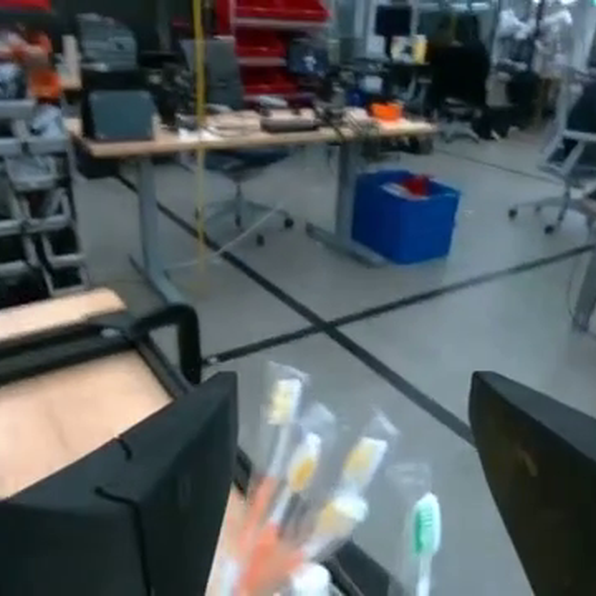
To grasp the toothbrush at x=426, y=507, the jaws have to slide right.
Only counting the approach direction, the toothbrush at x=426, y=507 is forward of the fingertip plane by 0.125 m.
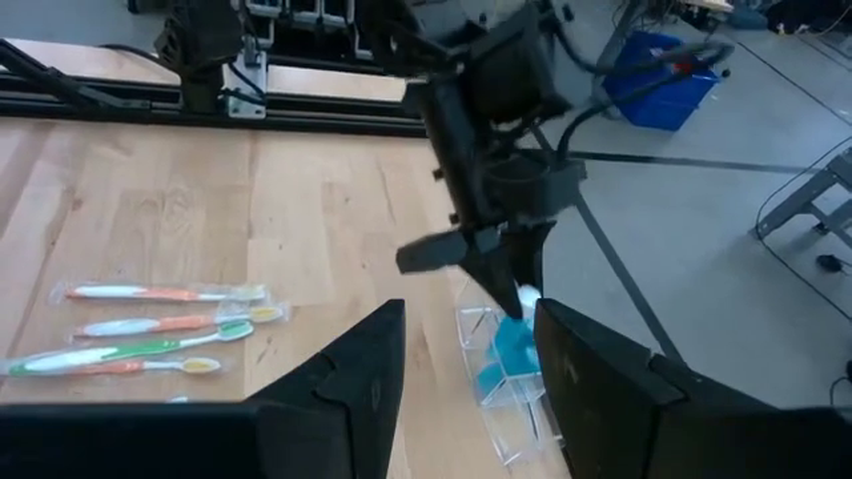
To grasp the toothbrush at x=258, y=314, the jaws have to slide left.
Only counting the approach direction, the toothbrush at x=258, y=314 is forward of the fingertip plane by 0.296 m.
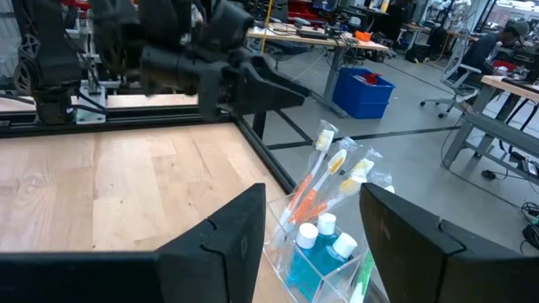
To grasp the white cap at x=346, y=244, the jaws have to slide right.
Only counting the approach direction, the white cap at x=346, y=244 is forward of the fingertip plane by 0.178 m.
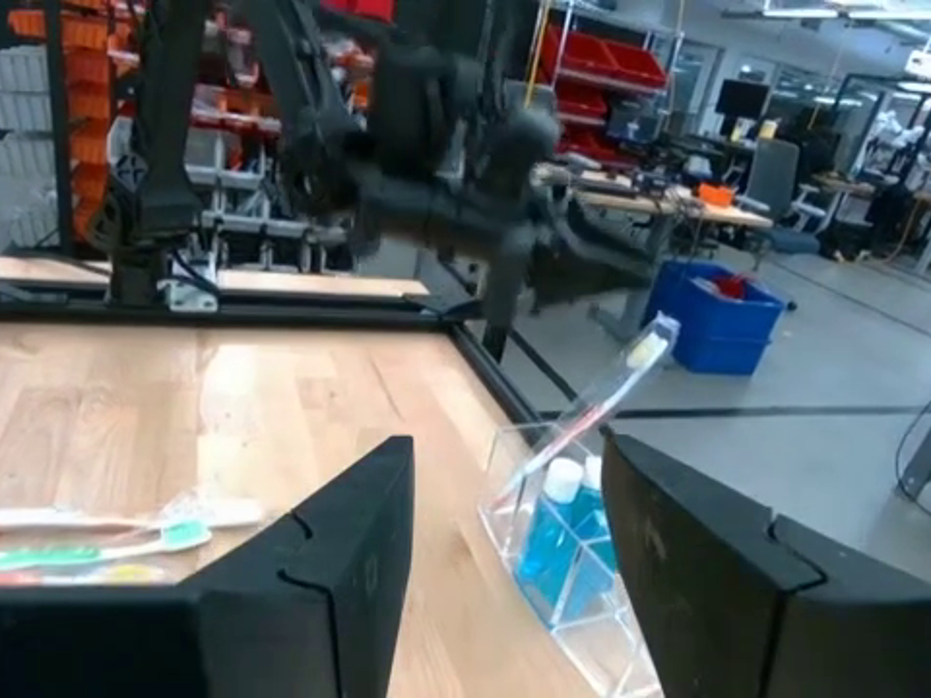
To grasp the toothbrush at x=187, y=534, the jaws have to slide left.
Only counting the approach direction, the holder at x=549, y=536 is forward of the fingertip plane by 0.249 m.
